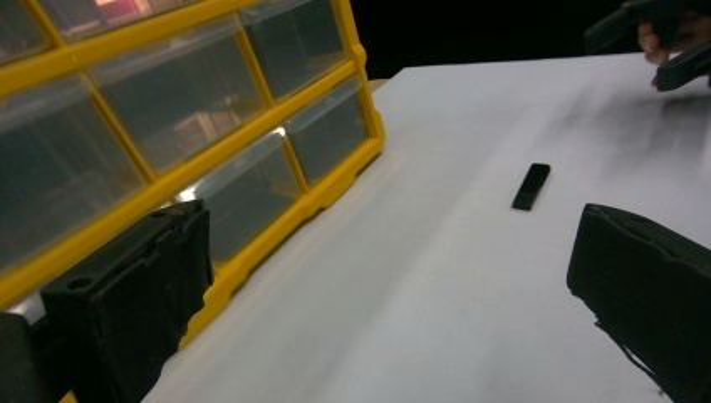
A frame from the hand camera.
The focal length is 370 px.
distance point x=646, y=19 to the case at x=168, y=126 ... 42.3 centimetres.
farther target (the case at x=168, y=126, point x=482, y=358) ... The case at x=168, y=126.
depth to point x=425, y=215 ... 34.4 centimetres.
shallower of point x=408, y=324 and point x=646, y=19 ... Point x=408, y=324.
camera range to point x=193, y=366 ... 26.8 centimetres.
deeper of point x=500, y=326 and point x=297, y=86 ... Point x=297, y=86.
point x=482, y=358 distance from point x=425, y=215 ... 14.8 centimetres.
